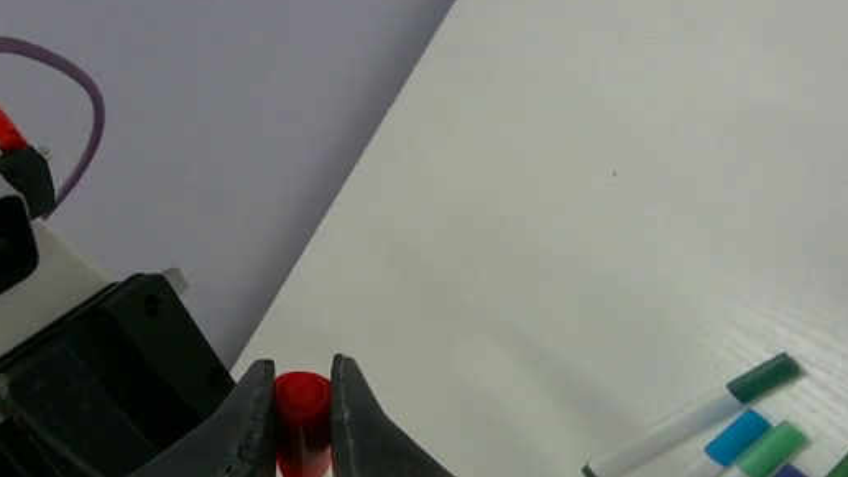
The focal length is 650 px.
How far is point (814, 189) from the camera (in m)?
0.326
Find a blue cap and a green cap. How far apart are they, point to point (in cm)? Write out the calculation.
Blue cap: at (750, 425), depth ~ 30.7 cm
Green cap: at (783, 441), depth ~ 29.3 cm
Offset across the image ~ 0.8 cm
Depth offset = 30.7 - 29.3 = 1.4 cm
Distance = sqrt(offset across the image**2 + depth offset**2) = sqrt(0.8**2 + 1.4**2) = 1.6 cm
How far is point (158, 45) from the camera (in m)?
0.647
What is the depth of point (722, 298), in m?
0.344
